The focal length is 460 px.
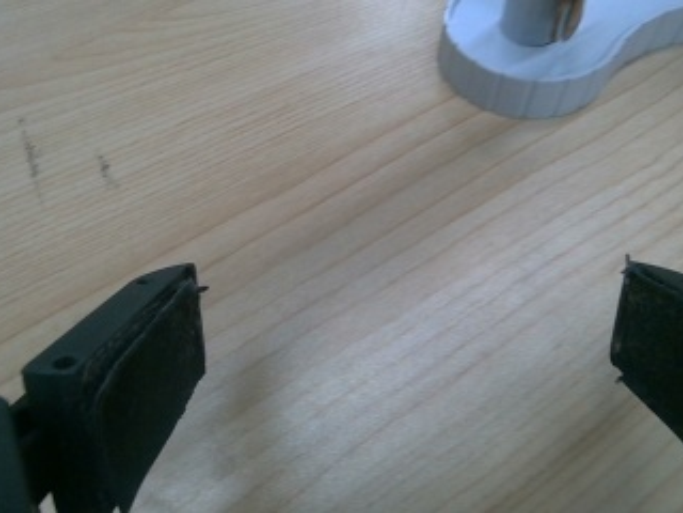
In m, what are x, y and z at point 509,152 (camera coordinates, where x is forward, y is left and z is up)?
(0.144, -0.053, 0.033)

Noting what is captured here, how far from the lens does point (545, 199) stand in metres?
0.14

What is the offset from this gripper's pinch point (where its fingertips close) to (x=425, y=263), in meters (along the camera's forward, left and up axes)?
(0.015, -0.010, 0.005)

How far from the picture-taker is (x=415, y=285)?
0.13m

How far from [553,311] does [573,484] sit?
4.1cm

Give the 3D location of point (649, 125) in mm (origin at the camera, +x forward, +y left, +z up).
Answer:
(146, -100, 42)

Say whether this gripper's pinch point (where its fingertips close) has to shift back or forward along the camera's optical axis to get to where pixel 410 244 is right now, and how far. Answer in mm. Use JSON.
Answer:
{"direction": "forward", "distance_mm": 18}

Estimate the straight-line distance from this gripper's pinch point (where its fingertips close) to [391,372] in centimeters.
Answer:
2.2

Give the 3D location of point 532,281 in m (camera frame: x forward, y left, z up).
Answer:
(0.124, -0.052, -0.007)

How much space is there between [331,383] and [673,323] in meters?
0.07

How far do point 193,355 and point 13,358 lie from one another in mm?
68

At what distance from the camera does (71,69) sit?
0.577 ft

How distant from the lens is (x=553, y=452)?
10.4 cm

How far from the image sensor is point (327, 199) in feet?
0.46

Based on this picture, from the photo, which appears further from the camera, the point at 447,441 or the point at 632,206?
the point at 632,206

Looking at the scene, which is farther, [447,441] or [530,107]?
[530,107]

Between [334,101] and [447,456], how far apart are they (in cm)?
11.6

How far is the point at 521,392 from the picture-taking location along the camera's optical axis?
111 mm

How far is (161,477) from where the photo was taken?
0.11 m

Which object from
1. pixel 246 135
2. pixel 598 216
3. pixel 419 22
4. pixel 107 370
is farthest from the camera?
pixel 419 22

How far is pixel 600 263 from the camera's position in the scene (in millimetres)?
125

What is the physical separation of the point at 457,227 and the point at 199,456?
90 mm

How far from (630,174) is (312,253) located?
99 mm

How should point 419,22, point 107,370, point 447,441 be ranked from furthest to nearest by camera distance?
point 419,22 → point 447,441 → point 107,370

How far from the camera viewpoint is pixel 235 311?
0.414 ft

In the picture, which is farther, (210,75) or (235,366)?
(210,75)

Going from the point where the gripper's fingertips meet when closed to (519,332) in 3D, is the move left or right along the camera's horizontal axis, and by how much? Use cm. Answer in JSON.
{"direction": "right", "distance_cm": 3.3}
